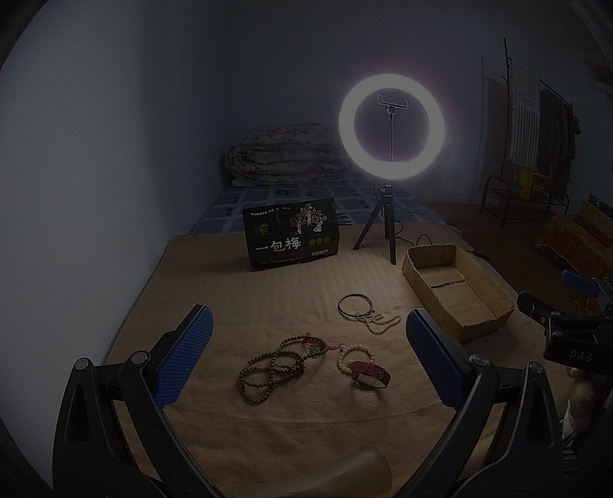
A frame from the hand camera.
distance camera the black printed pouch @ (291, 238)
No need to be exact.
About 58 cm
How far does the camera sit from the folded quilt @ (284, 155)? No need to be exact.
About 123 cm
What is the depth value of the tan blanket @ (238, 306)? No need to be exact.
About 47 cm
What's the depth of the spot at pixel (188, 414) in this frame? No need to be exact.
About 25 cm
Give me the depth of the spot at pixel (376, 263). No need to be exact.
About 60 cm
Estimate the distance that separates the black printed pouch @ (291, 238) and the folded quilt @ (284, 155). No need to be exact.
About 80 cm
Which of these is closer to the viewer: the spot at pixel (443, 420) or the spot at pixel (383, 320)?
The spot at pixel (443, 420)
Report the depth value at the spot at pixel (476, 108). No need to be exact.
About 151 cm
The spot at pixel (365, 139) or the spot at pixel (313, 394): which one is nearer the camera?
The spot at pixel (313, 394)
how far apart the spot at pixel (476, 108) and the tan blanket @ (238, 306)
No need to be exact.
About 244 cm
